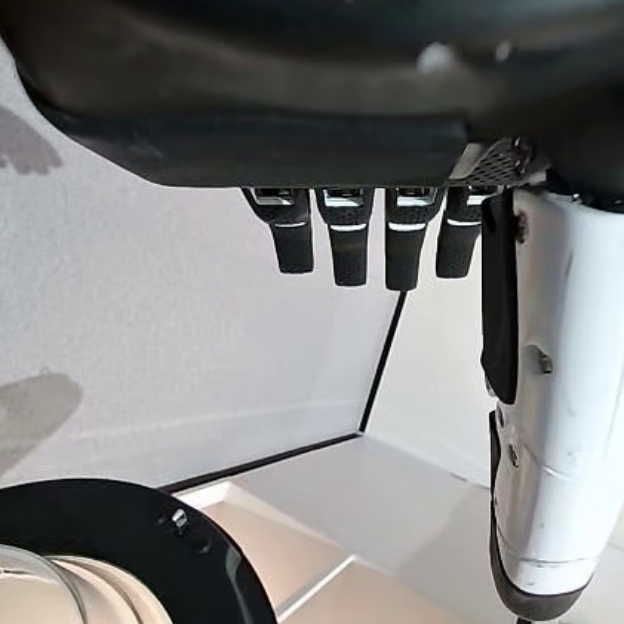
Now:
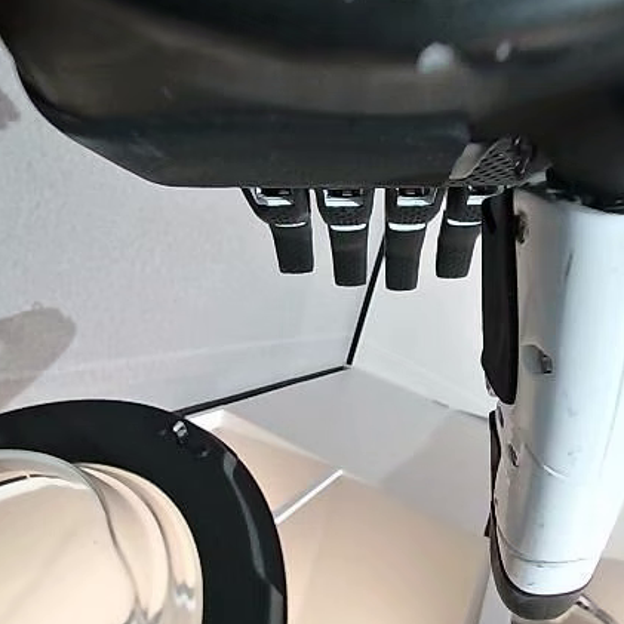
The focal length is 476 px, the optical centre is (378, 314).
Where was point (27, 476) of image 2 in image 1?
[0, 571]
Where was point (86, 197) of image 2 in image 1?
[105, 262]
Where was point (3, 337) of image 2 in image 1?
[6, 403]
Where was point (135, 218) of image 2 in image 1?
[153, 282]
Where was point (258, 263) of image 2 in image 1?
[272, 322]
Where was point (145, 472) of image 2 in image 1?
[134, 567]
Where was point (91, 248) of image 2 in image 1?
[105, 312]
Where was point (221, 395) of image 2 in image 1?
[227, 464]
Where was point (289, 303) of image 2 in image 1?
[302, 366]
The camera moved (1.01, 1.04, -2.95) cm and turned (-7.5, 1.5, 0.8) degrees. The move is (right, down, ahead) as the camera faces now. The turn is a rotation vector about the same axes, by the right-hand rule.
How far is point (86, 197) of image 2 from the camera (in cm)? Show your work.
Match in image 1: (105, 262)
Lens distortion: small
Without the rotation = (105, 262) rotated by (7.5, -1.5, -0.8) degrees = (80, 200)
Disparity in x = 80 − 86 = -6 px, too small to triangulate
Depth ≈ 68.1 cm
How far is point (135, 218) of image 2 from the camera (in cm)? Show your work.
Match in image 1: (153, 282)
Lens distortion: small
Without the rotation = (153, 282) rotated by (7.5, -1.5, -0.8) degrees = (133, 221)
Disparity in y = 221 − 218 = 3 px, too small to triangulate
Depth ≈ 76.7 cm
